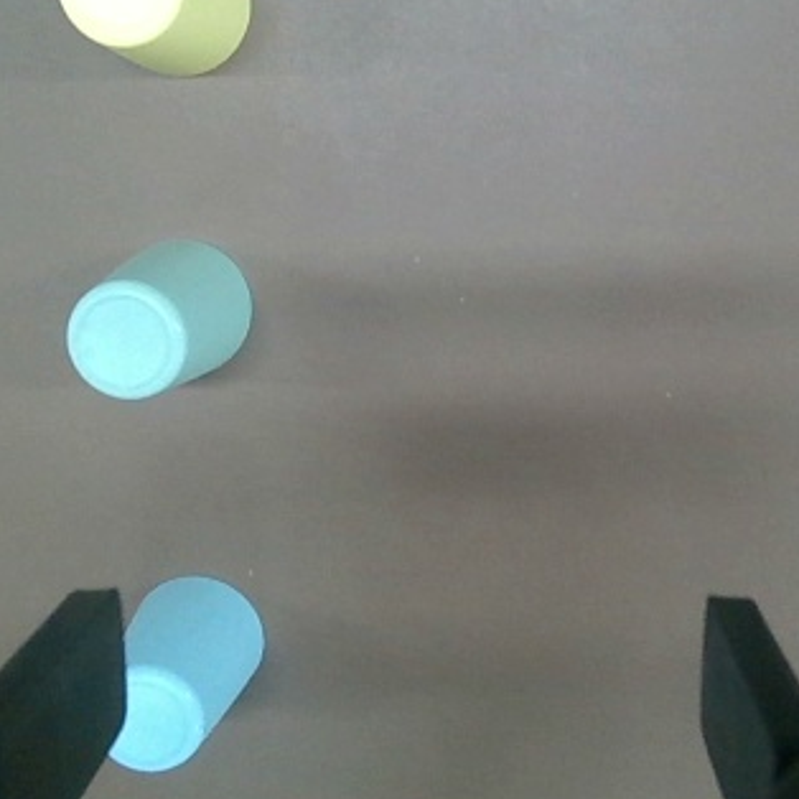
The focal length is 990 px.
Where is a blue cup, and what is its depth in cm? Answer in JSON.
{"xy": [164, 321], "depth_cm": 44.7}
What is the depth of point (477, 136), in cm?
51.8
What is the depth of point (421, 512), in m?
0.55
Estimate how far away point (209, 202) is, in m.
0.53
